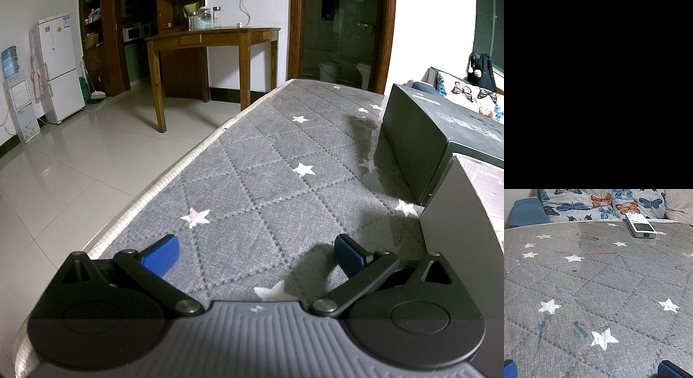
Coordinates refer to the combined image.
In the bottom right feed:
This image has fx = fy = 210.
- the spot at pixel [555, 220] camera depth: 156.0cm
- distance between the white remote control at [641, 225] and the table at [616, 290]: 24.5cm
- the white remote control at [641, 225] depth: 43.7cm
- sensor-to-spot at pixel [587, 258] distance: 31.2cm
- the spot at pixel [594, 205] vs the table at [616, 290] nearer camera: the table at [616, 290]
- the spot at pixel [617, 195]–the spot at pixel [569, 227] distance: 146.4cm
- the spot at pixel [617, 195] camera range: 175.3cm
